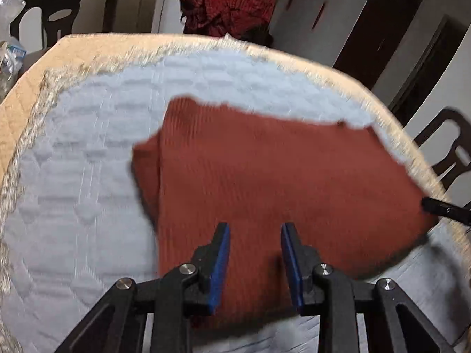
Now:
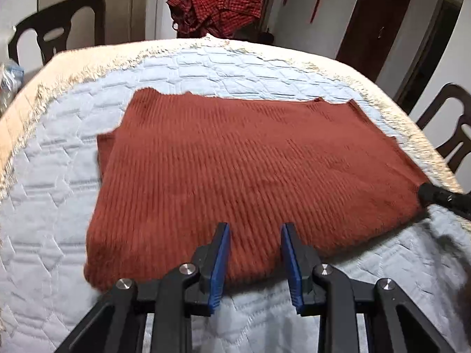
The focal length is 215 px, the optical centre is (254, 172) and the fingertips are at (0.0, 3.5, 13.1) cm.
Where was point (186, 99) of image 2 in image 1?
[226, 114]
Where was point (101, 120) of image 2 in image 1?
[127, 124]
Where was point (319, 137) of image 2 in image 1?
[342, 161]
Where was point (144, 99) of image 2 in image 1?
[184, 110]
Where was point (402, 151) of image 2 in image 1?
[408, 176]
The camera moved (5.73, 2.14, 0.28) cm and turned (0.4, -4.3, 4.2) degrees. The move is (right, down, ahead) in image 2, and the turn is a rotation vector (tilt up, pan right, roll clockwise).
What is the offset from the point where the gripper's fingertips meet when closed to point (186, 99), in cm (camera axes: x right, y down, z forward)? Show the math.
Same point in image 1: (226, 114)
Lens distortion: too large to triangulate
Depth by eye ≈ 21.9 cm
Right of the camera ≈ -7.4 cm
Down from the camera ≈ -8.0 cm
Offset = (right, down, depth) - fingertips = (-7.4, -8.0, 21.9) - (0.0, 3.5, 13.1) = (-7.4, -11.5, 8.8) cm
Between the fingers? no
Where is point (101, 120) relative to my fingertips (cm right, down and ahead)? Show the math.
Same point in image 1: (127, 124)
Lens distortion: too large to triangulate
Depth by eye ≈ 19.6 cm
Right of the camera ≈ -17.6 cm
Down from the camera ≈ -6.0 cm
Offset = (right, down, depth) - fingertips = (-17.6, -6.0, 19.6) - (0.0, 3.5, 13.1) = (-17.6, -9.5, 6.5) cm
Between the fingers? no
